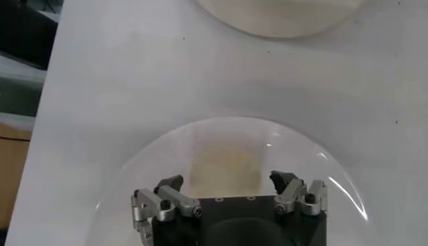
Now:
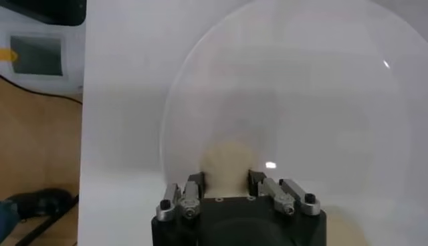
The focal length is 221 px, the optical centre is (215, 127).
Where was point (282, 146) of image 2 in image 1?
out of view
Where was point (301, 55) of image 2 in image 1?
[231, 167]
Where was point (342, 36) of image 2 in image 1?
[269, 152]
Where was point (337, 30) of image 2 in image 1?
[264, 147]
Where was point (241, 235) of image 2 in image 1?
on the gripper
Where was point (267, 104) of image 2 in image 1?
hidden
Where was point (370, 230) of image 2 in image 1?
out of view
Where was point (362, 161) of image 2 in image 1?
out of view
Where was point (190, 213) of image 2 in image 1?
on the gripper
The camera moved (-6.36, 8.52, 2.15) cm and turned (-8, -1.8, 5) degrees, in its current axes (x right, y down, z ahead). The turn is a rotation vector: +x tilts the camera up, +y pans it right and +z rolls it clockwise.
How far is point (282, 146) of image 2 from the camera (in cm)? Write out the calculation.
In image 1: out of view, so can't triangulate
Depth by eye ≈ 24.5 cm
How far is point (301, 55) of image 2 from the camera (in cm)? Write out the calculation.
In image 1: (231, 167)
Lens distortion: small
Without the rotation = (231, 167) rotated by (8, 1.8, -5) degrees = (240, 134)
Parallax in y = 134 - 55 = 79 px
Pixels from centre = 134 - 127 = 7 px
Depth = (focal length × move down - pixels from centre × move ahead) / parallax = (221 × 8.52 - 7 × 2.15) / 79 = (1882.92 - 15.05) / 79 = 1867.87 / 79 = 23.6 cm
